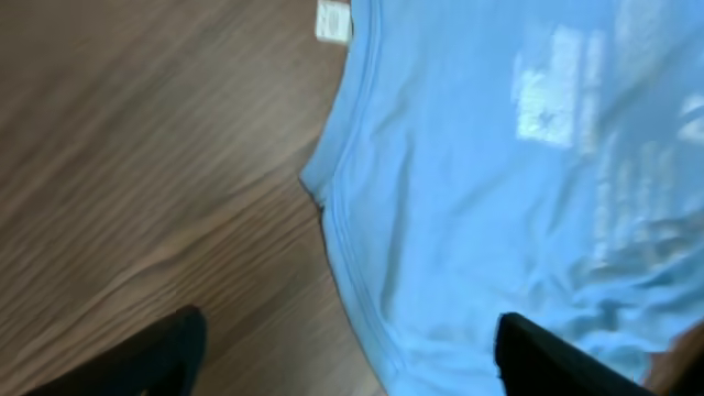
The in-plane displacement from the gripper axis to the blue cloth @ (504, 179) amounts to 4.6 inches right and 1.4 inches down.
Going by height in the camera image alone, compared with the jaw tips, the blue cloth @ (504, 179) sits higher.
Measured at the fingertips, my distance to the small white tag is 8.6 inches.
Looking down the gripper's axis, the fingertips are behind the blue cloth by 7.3 inches.
